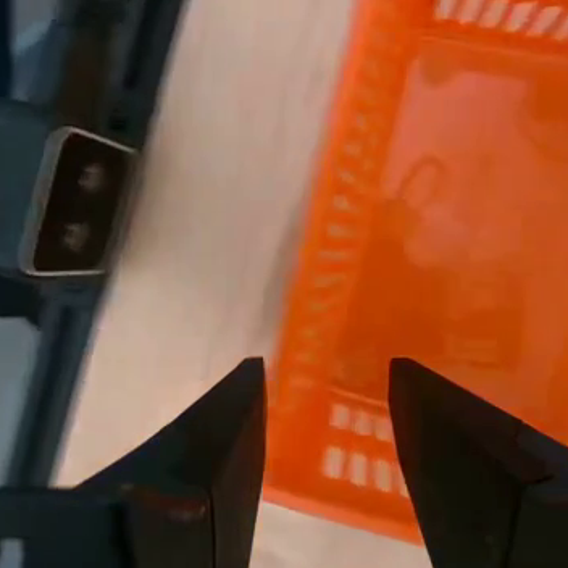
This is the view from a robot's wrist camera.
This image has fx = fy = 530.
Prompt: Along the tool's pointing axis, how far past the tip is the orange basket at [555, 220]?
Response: about 7 cm

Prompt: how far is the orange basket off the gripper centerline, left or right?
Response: right by 8 cm

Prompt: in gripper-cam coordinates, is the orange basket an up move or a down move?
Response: up

